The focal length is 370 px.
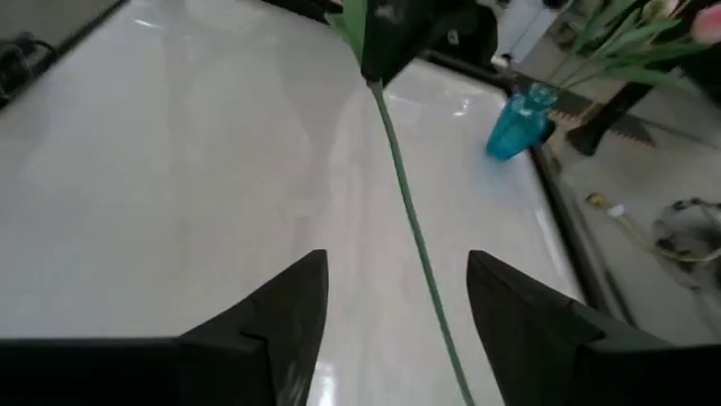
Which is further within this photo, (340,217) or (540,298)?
(340,217)

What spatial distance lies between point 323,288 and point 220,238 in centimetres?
30.6

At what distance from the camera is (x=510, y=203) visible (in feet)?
1.92

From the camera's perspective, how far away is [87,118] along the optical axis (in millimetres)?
402

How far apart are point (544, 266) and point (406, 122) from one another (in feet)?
1.03

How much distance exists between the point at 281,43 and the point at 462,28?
0.50 meters

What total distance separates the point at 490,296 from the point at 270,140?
0.44m

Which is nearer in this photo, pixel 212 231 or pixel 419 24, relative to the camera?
pixel 419 24

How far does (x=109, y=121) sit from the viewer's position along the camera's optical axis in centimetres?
41.1

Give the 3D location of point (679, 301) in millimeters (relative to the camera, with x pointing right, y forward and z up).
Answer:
(1747, 2015, -531)

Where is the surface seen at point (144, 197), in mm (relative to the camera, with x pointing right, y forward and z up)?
(-224, 369, 8)

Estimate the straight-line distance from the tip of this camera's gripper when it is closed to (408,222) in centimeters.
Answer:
37.1

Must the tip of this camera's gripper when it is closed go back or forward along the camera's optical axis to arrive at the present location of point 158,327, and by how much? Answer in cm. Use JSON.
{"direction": "forward", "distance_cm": 19.1}

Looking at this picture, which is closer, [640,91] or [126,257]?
[126,257]

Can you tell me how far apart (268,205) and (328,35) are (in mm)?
460

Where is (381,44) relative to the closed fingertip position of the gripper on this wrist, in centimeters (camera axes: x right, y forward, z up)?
(-0.1, 10.4, 11.3)

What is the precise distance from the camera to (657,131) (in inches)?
143.20

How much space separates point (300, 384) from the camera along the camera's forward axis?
0.260 ft

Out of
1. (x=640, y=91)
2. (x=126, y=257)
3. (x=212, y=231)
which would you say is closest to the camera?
(x=126, y=257)

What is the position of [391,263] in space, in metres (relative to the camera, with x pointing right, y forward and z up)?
(0.030, 0.428, -0.067)

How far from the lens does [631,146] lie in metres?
3.20

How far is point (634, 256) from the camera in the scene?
2.15 metres

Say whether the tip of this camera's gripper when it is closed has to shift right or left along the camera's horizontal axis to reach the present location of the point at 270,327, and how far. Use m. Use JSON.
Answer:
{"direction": "left", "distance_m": 0.027}

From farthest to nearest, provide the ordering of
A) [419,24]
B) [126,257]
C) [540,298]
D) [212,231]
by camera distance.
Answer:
[212,231] → [126,257] → [419,24] → [540,298]

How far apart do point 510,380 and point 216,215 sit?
1.178 feet

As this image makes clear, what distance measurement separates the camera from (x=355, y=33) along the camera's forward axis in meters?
0.22

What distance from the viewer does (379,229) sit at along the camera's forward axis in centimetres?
45.4
